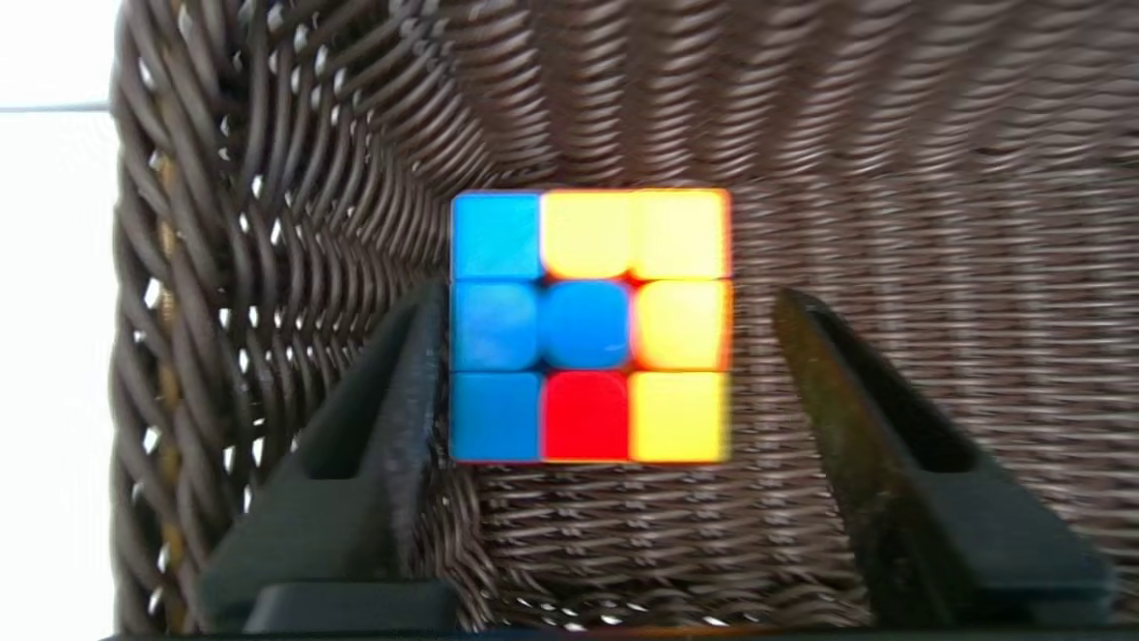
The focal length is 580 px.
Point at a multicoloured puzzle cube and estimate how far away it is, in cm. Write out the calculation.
Position in the image: (591, 270)
Edges: (452, 326), (731, 326)
Size in pixels = 731 − 452 = 279 px
Actual size ≈ 5.8 cm
Distance = focal length × actual size ÷ size in pixels = 580 × 5.8 ÷ 279 = 12.1 cm
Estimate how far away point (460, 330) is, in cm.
11.9
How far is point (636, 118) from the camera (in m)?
0.15
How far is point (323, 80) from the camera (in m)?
0.11
